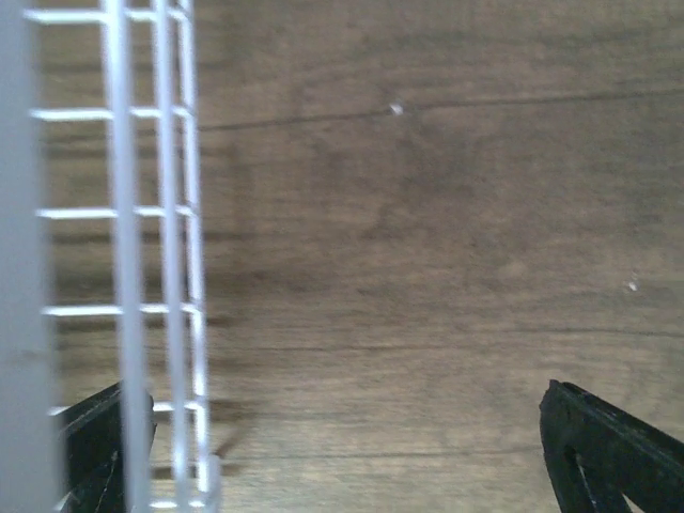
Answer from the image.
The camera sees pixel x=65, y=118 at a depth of 14.8 centimetres.
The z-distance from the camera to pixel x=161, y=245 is 14.9 centimetres.
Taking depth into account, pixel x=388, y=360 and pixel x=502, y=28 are 12.5 centimetres apart.
